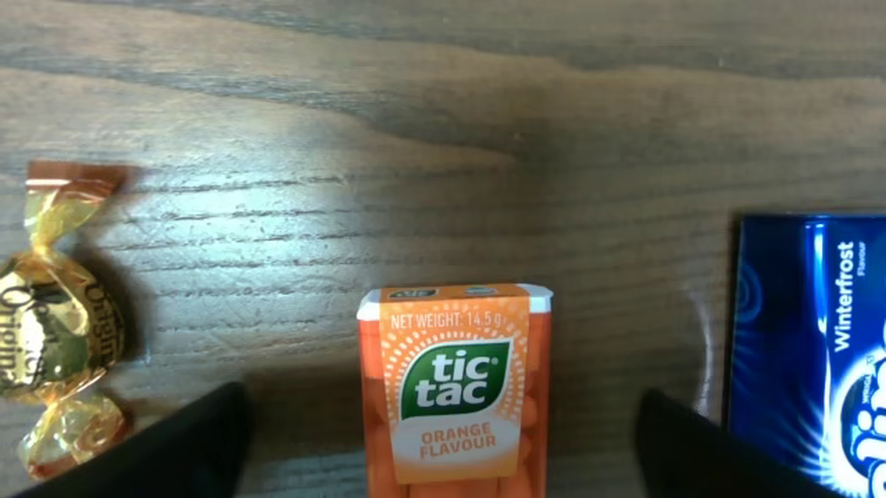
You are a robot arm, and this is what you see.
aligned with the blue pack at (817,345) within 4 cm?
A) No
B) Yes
A) No

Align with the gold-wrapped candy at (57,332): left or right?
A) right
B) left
B) left

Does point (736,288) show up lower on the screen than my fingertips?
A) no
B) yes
A) no

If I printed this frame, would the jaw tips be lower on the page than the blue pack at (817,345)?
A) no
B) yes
B) yes

